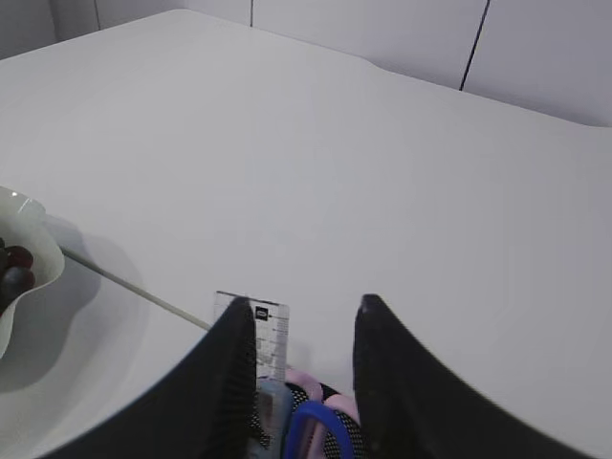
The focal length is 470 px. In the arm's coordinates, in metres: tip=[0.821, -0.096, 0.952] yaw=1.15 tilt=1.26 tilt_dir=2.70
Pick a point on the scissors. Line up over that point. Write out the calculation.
Scissors: at (312, 425)
Spot straight below the gripper: (280, 444)
Gap right in the picture ≈ 0.011 m
Gap up in the picture ≈ 0.006 m
Picture right, in the arm's axes = (cos(yaw), sin(yaw)) = (cos(1.15), sin(1.15)) = (0.408, 0.913)
Picture up, in the arm's axes = (-sin(yaw), cos(yaw)) = (-0.913, 0.408)
Move = gap right × picture right + gap up × picture up = 0.011 × (0.408, 0.913) + 0.006 × (-0.913, 0.408) = (-0.001, 0.012) m
Goal = tip + move = (0.821, -0.096) + (-0.001, 0.012) = (0.820, -0.084) m
Length of the move = √((-0.001)² + 0.012²) = 0.012 m
Lined up already (within 0.02 m)? 0.012 < 0.02, so yes
